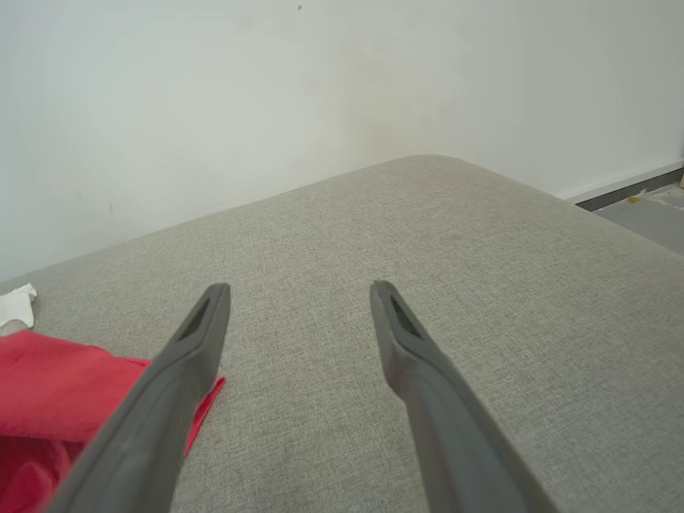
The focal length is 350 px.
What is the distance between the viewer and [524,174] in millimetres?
780

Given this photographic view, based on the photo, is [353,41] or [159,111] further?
[353,41]

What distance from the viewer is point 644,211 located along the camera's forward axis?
917 mm

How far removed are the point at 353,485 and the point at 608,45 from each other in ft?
2.98

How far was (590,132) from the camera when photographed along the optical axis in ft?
2.58

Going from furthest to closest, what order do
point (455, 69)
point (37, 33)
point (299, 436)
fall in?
point (455, 69), point (37, 33), point (299, 436)

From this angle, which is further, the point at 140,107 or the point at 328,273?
the point at 140,107

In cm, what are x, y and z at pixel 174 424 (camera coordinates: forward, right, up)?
(6.9, -3.4, -3.5)

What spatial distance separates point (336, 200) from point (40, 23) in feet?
1.50

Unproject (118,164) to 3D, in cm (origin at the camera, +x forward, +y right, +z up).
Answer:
(51.1, -34.7, 14.3)

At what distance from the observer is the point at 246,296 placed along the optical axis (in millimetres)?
260

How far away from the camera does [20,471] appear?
5.65 inches

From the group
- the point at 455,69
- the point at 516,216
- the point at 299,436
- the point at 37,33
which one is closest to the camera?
the point at 299,436

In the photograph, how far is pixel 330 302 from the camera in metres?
0.24

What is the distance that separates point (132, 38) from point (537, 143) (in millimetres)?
759

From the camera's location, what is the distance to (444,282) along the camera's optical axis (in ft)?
0.82

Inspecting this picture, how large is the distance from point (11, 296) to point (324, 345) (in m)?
0.32

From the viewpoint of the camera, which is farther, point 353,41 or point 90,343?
point 353,41

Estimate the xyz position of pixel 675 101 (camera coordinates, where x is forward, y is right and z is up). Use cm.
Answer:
(83.1, 76.7, 35.7)

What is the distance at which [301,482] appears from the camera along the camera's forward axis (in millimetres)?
158

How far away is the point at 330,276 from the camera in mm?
268

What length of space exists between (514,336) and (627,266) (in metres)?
0.11

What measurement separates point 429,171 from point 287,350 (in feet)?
1.00
